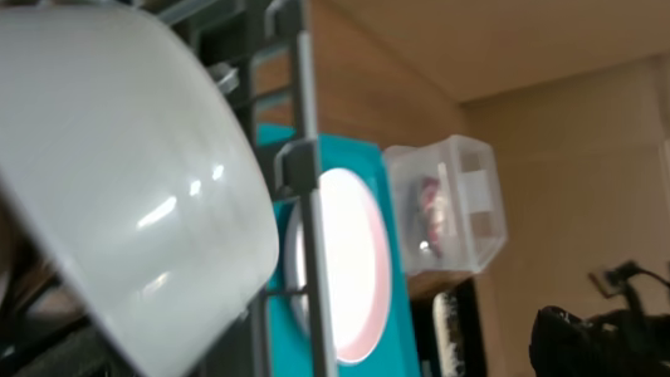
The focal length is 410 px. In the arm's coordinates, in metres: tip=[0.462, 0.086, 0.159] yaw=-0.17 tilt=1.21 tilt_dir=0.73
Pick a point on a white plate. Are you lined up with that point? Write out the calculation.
White plate: at (355, 233)
Where the gripper would land if lowered straight down: (18, 322)
Error right in the image ≈ 0.300 m
Error up in the image ≈ 0.101 m
Image right, in the arm's axes = (cos(yaw), sin(yaw)) = (cos(-0.17), sin(-0.17)) = (0.986, -0.169)
Image up, in the arm's axes = (-sin(yaw), cos(yaw)) = (0.169, 0.986)
Move = error right × image right + error up × image up = 0.300 × (0.986, -0.169) + 0.101 × (0.169, 0.986) = (0.313, 0.049) m
Target = tip + move = (0.462, 0.086) + (0.313, 0.049) = (0.775, 0.135) m
Length of the move = √(0.313² + 0.049²) = 0.317 m
Lined up (within 0.02 m)? 0.317 ≥ 0.02, so no
